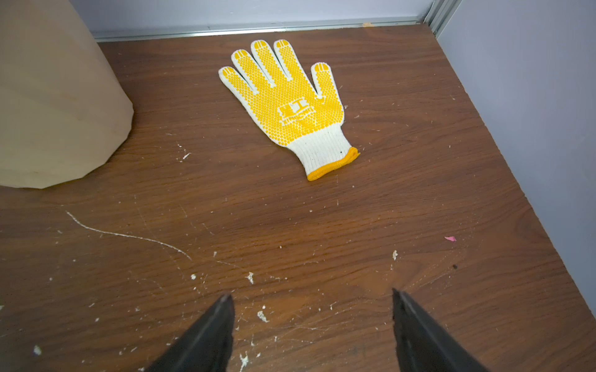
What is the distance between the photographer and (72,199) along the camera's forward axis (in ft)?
0.734

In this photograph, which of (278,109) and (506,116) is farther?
(506,116)

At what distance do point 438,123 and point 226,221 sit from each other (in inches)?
13.11

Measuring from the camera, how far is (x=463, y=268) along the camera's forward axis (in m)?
0.251

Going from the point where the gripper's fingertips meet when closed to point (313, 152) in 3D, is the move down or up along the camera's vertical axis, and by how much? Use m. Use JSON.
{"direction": "up", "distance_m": 0.093}

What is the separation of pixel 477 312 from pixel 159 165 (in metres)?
0.401

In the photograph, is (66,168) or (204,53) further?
(204,53)

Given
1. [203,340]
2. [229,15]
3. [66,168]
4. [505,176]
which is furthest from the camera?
[229,15]

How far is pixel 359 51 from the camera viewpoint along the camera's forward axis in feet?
1.167

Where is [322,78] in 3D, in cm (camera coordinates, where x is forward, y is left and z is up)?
(31.6, -2.4, 15.4)

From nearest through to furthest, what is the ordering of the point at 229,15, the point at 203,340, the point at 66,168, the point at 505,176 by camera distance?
the point at 203,340 < the point at 66,168 < the point at 505,176 < the point at 229,15

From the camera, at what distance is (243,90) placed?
0.290 metres

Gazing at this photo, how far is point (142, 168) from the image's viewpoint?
9.59 inches

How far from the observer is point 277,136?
0.895 feet

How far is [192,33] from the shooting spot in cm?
33.1

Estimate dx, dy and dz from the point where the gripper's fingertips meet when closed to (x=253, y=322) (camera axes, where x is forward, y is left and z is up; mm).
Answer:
(112, 54, -75)

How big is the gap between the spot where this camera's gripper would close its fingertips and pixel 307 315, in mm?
140

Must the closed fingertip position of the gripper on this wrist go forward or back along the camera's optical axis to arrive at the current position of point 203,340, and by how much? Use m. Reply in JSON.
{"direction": "back", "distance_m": 0.018}

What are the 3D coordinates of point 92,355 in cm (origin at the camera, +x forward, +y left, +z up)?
(18.4, 19.0, -13.9)

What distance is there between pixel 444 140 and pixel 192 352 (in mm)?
364

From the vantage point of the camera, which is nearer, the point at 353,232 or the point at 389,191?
the point at 353,232

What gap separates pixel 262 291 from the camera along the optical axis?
0.217 metres

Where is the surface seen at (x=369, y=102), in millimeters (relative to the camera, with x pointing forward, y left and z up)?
(320, -96, 122)

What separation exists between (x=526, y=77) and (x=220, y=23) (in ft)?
1.592

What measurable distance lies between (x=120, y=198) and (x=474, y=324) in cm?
41.3

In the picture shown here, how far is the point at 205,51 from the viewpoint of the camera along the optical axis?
12.40 inches

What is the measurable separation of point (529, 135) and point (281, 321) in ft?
1.408
